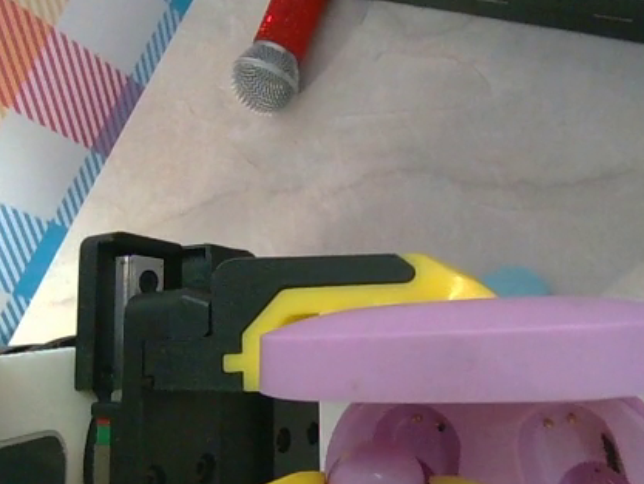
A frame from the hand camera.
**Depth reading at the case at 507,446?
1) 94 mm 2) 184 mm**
1

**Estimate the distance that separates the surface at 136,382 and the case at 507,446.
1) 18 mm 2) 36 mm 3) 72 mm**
3

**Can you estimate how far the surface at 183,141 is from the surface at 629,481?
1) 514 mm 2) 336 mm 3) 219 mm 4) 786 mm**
1

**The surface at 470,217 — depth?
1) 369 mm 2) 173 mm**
1

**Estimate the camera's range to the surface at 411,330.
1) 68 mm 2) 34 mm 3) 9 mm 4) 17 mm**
1

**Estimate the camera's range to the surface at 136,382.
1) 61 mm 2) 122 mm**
2

